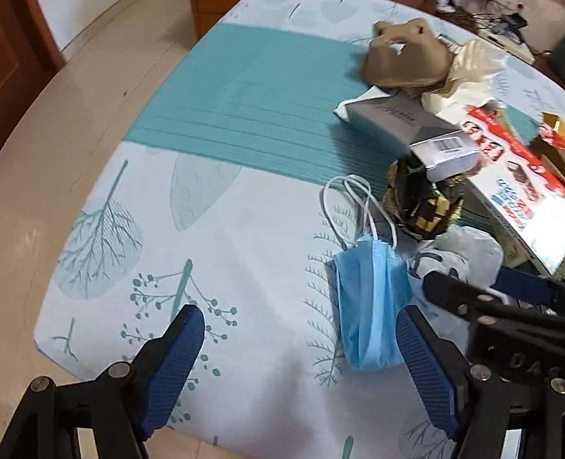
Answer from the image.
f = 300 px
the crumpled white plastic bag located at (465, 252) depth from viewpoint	17 centimetres
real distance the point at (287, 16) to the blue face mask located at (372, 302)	39 centimetres
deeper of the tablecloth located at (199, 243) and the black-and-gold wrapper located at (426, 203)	The tablecloth
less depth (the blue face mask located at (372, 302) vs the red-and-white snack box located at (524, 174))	The blue face mask
